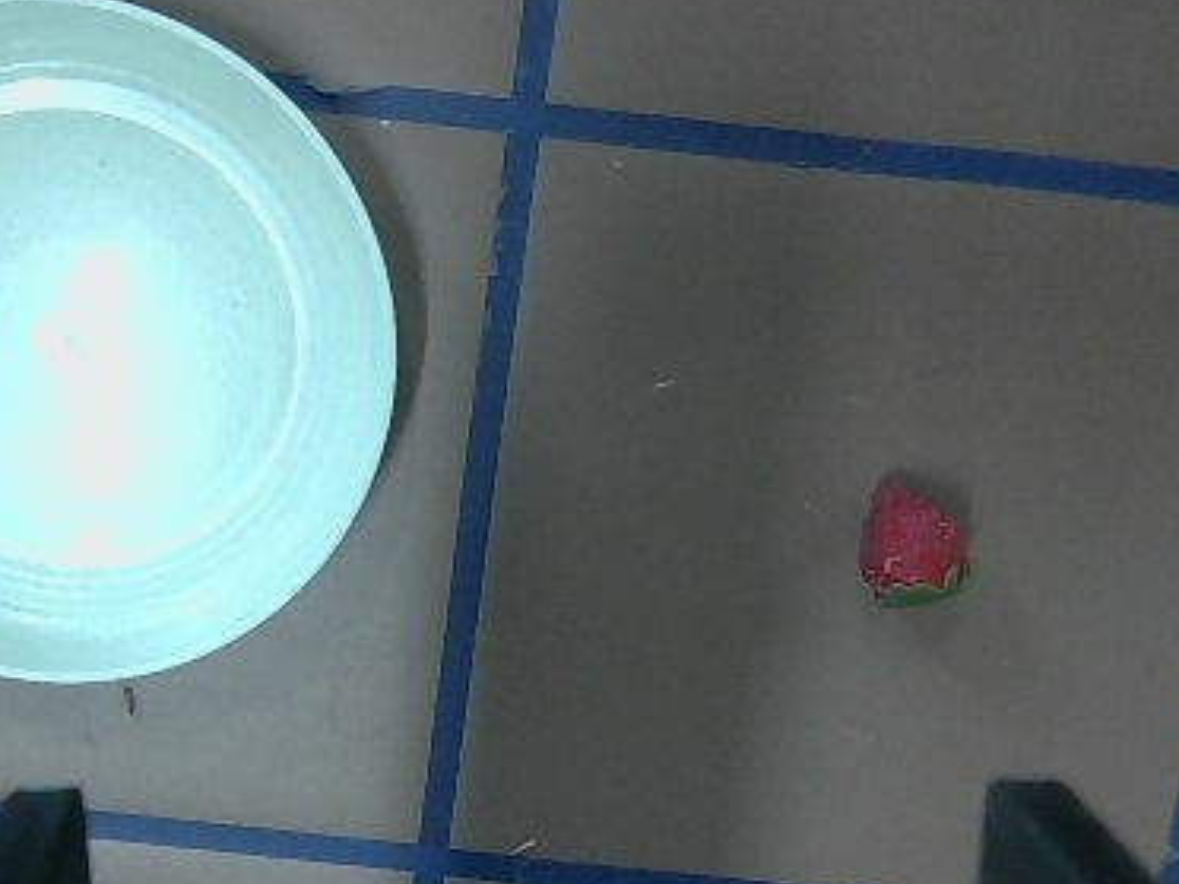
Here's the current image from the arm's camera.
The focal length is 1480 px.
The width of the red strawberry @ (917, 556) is 0.029 m.
